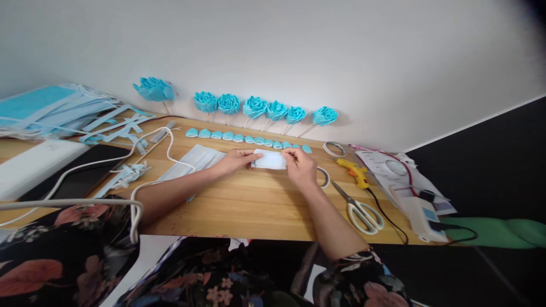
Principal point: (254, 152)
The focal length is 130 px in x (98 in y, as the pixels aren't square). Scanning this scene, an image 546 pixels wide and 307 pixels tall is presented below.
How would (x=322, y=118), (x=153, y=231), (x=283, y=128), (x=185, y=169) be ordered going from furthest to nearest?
(x=283, y=128), (x=322, y=118), (x=185, y=169), (x=153, y=231)

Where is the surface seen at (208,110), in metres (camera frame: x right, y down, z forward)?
(-0.124, -0.151, 0.359)

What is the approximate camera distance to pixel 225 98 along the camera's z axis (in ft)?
1.14

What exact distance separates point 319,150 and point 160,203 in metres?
0.49

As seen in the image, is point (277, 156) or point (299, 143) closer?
point (277, 156)

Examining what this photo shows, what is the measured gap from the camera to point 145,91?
0.977 feet

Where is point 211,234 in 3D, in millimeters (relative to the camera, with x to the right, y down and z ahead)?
(-81, 200, 248)

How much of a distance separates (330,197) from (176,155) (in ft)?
1.45

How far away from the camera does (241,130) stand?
0.46 m

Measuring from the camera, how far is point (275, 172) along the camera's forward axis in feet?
1.22

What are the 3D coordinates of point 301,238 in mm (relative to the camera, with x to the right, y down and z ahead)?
(97, 235, 277)

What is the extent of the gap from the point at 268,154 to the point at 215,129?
0.730 ft

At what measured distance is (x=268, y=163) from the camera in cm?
31.7

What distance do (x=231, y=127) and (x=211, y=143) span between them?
0.12 meters

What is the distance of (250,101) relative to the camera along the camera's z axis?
1.122 ft

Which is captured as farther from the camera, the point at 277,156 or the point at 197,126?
the point at 197,126

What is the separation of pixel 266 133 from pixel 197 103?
0.25 metres

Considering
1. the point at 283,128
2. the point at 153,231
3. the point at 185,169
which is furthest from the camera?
the point at 283,128

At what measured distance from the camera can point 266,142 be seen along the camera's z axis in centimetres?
43.4

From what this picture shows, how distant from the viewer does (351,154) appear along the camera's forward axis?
0.50 m

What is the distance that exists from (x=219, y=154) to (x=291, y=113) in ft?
0.82

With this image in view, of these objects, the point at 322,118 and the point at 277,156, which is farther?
the point at 322,118

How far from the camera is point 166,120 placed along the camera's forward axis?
40.1cm
